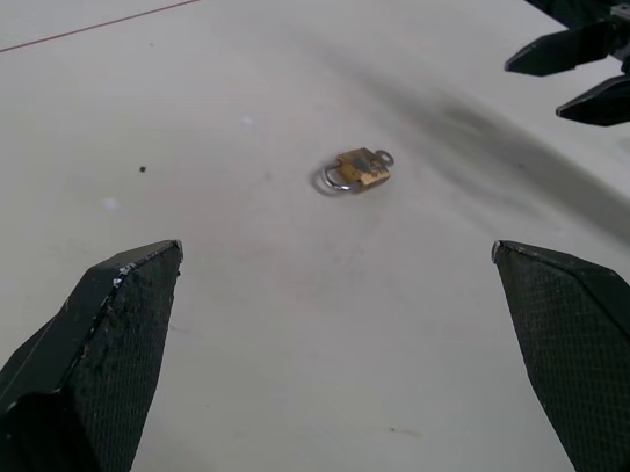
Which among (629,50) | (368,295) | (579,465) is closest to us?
(579,465)

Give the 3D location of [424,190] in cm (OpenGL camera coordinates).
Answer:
(6.2, 2.6, -26.4)

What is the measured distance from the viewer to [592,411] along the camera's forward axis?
0.232 feet

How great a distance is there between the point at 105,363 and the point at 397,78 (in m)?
0.314

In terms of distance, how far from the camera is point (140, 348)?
0.076 metres

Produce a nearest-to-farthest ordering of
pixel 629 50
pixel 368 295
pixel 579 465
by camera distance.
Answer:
1. pixel 579 465
2. pixel 368 295
3. pixel 629 50

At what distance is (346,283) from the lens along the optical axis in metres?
0.203

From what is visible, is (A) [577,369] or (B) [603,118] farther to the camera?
(B) [603,118]

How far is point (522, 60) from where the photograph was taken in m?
0.297

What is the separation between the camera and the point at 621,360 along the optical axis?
65mm

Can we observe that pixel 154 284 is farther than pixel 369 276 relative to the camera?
No

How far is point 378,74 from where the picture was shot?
1.070ft

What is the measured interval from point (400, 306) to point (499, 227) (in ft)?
0.338

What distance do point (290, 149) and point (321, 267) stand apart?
0.237 feet

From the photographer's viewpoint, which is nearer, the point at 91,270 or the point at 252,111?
the point at 91,270

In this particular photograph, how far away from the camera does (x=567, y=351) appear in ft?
0.252

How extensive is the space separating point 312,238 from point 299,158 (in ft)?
0.167

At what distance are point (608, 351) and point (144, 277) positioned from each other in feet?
0.241

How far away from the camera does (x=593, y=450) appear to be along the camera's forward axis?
70 mm

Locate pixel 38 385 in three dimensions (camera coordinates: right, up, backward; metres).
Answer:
(-0.034, -0.019, -0.055)

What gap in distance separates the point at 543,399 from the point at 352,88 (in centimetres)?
25.3

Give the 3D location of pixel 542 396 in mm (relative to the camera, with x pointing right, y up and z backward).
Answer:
(41, -29, -85)

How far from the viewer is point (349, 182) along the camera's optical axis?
24.3cm
